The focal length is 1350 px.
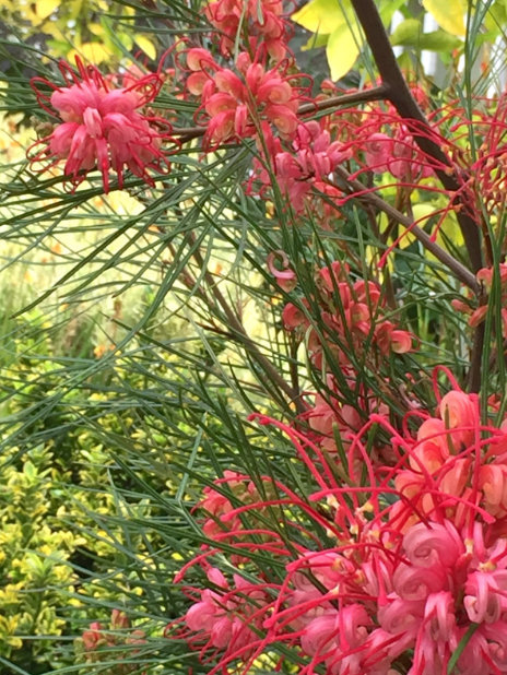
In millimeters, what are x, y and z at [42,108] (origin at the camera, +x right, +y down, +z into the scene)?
(-110, -119, 697)

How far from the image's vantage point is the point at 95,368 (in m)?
0.60

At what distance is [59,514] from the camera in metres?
1.31

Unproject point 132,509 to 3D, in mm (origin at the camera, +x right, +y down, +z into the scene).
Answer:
(-84, 120, 945)

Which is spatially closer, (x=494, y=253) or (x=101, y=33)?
(x=494, y=253)

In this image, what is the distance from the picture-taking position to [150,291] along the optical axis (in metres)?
0.75

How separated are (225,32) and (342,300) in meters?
0.20

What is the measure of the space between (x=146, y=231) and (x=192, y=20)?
0.60 ft

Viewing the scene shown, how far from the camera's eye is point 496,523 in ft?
1.14

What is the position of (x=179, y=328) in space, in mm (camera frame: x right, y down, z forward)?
(-79, -10, 1438)

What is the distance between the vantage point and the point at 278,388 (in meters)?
0.63

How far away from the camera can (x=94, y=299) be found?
2.27 ft

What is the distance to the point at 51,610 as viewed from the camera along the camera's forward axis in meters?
1.21

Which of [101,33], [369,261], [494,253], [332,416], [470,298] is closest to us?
[494,253]

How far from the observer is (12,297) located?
2.25 meters

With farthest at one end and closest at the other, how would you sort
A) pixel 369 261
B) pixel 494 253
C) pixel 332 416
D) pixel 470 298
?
pixel 369 261
pixel 470 298
pixel 332 416
pixel 494 253

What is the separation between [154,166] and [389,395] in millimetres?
160

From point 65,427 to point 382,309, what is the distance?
23 centimetres

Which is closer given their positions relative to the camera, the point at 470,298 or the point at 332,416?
the point at 332,416

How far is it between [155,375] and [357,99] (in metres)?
0.26

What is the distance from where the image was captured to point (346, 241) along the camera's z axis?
674 mm

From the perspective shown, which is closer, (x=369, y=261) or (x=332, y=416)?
(x=332, y=416)

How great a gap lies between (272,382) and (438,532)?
289 millimetres
